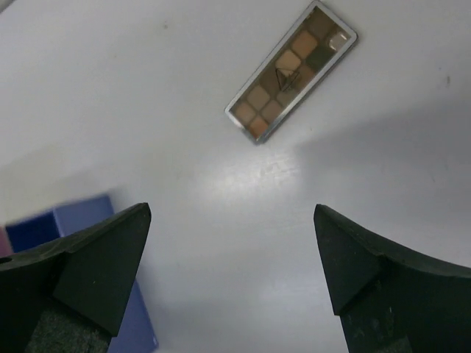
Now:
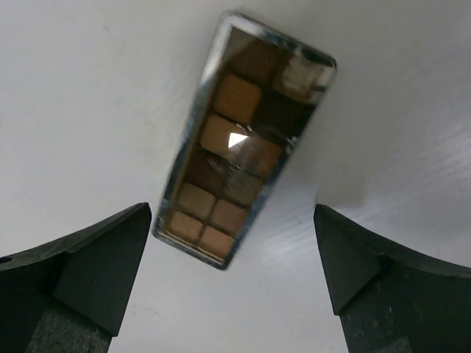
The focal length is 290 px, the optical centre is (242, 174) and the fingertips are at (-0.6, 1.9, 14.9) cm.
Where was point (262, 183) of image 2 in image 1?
[298, 94]
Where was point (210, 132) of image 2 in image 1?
[283, 58]
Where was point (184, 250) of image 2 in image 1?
[240, 129]
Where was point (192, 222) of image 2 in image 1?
[250, 111]
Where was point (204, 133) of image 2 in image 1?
[280, 58]
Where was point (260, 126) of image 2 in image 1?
[309, 61]
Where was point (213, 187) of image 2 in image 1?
[271, 91]
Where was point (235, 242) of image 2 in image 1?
[268, 129]
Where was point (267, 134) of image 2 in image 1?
[311, 66]
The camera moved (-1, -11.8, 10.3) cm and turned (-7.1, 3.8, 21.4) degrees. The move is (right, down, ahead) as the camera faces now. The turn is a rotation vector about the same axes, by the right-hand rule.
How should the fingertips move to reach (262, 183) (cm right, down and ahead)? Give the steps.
Same point in image 1: (298, 94)
Lens distortion: small
Corrected for the turn = (298, 94) rotated by (7.1, -3.8, -21.4) degrees = (240, 43)
Parallax in y = 43 - 183 = -140 px
Pixels from centre = 43 - 174 = -131 px
Depth = (focal length * move down - pixels from centre * move ahead) / parallax = (290 * (-11.8) - (-131) * 10.3) / (-140) = (-3422 - (-1349.3)) / (-140) = -2072.7 / (-140) = 14.8 cm
Right of the camera = (x - centre x) * depth / focal length = (262 - 242) * 14.8 / 290 = 1.0 cm
Down from the camera = (y - centre y) * depth / focal length = (183 - 174) * 14.8 / 290 = 0.5 cm
From the fingertips = (right, down, depth) - fingertips = (1.0, 0.5, 14.8) - (-0.6, 1.9, 14.9) = (1.6, -1.4, -0.1) cm
Would the fingertips close on that exact spot? maybe
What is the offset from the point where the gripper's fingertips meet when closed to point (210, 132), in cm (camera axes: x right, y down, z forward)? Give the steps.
Same point in image 1: (283, 58)
Lens distortion: small
Corrected for the turn = (283, 58) rotated by (7.1, -3.8, -21.4) degrees = (211, 11)
Parallax in y = 11 - 132 = -121 px
Pixels from centre = 11 - 174 = -163 px
Depth = (focal length * move down - pixels from centre * move ahead) / parallax = (290 * (-11.8) - (-163) * 10.3) / (-121) = (-3422 - (-1678.9)) / (-121) = -1743.1 / (-121) = 14.4 cm
Right of the camera = (x - centre x) * depth / focal length = (210 - 242) * 14.4 / 290 = -1.6 cm
Down from the camera = (y - centre y) * depth / focal length = (132 - 174) * 14.4 / 290 = -2.1 cm
From the fingertips = (right, down, depth) - fingertips = (-1.6, -2.1, 14.4) - (-0.6, 1.9, 14.9) = (-1.0, -4.0, -0.5) cm
Would the fingertips close on that exact spot? no
